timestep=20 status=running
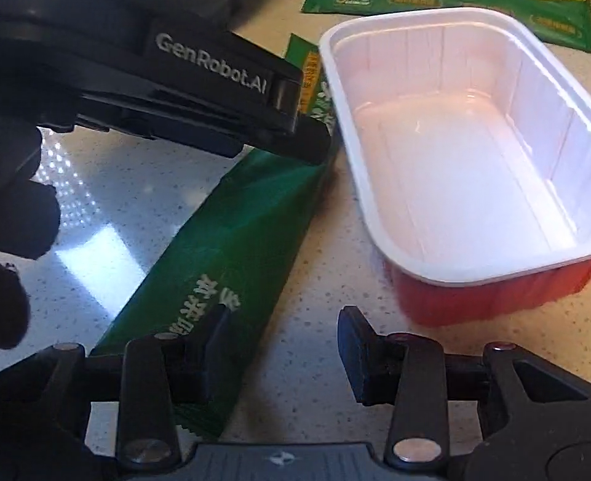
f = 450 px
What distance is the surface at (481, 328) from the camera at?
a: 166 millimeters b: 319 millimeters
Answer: a
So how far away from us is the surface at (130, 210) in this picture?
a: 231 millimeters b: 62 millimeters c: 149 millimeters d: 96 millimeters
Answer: a
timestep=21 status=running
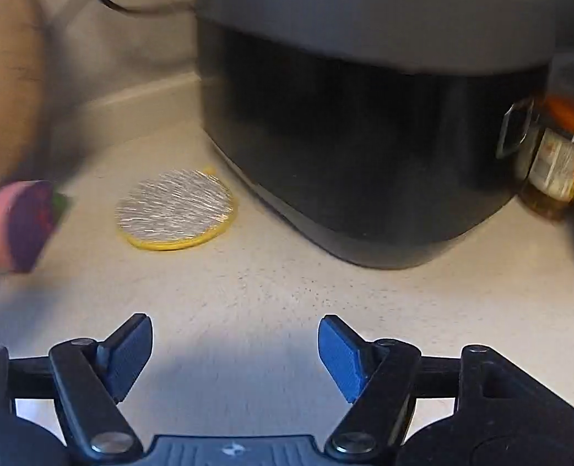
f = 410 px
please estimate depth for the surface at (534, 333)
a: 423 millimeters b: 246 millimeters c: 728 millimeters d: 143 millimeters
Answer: b
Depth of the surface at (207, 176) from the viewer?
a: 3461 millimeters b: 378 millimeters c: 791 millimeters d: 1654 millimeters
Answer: b
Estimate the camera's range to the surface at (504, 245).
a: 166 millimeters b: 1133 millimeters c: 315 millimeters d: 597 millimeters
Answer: c
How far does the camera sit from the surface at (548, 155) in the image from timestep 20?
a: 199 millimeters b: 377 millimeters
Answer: a
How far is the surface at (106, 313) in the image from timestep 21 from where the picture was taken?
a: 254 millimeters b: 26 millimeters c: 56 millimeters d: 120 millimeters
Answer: a
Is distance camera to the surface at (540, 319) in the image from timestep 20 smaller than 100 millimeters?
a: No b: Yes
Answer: a
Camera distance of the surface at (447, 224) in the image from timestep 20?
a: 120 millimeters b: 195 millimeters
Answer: b
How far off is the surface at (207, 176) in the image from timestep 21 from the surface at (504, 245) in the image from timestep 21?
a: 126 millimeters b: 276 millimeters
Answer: b
